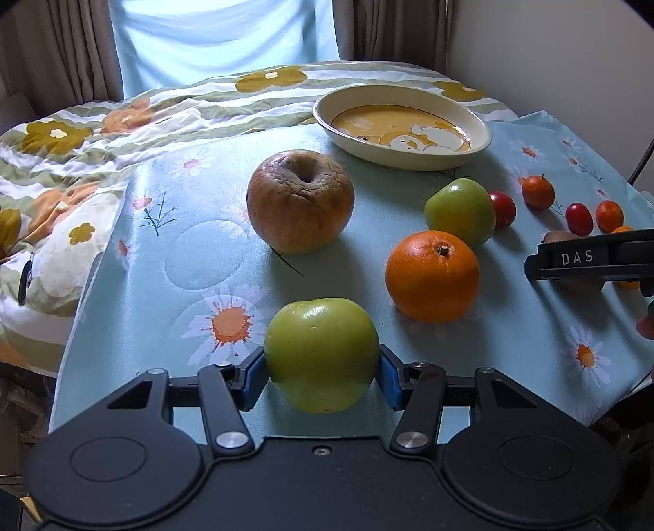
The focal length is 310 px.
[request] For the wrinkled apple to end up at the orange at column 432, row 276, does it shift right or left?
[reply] right
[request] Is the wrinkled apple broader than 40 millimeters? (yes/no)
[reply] Yes.
